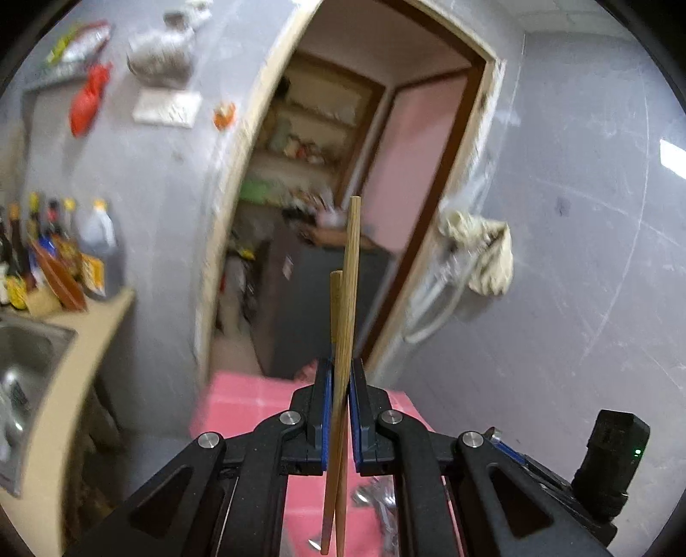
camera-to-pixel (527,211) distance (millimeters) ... 677
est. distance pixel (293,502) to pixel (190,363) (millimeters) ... 646
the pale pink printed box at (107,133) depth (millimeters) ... No pale pink printed box visible.
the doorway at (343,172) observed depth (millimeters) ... 1854
